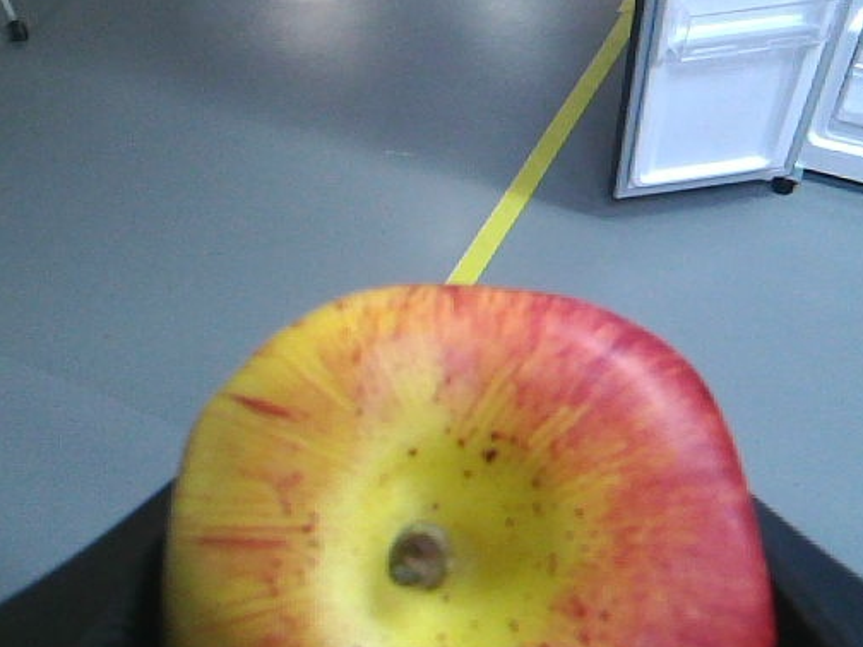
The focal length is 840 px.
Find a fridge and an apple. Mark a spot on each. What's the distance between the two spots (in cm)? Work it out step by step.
Fridge: pixel (843, 52), depth ≈ 163.9 cm
Apple: pixel (466, 526), depth ≈ 9.2 cm
Offset across the image ≈ 90.2 cm
Depth offset = 163.9 − 9.2 = 154.7 cm
Total distance = √(offset across the image² + depth offset²) = √(90.2² + 154.7²) = 179.1 cm
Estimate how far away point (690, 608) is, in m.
0.083
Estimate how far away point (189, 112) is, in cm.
212.0
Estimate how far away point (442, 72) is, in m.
2.202
